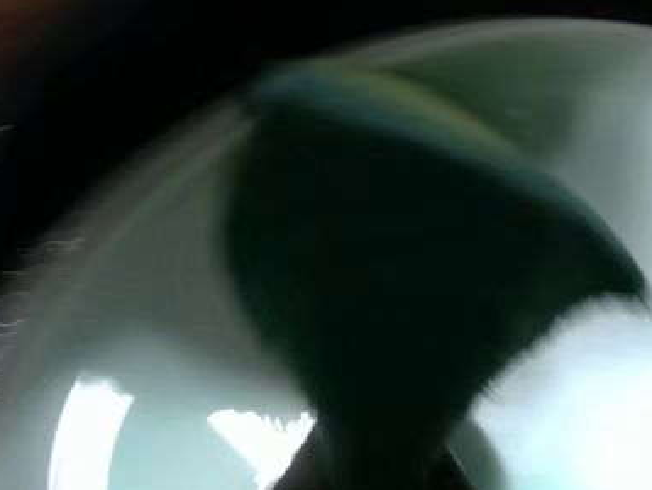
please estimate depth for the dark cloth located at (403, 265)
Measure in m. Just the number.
0.093

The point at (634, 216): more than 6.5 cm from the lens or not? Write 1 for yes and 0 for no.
1

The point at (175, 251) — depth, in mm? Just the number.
90

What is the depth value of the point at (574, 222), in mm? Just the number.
94

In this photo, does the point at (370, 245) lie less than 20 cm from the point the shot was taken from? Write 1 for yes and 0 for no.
1

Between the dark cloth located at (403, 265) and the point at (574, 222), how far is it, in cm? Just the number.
3.1

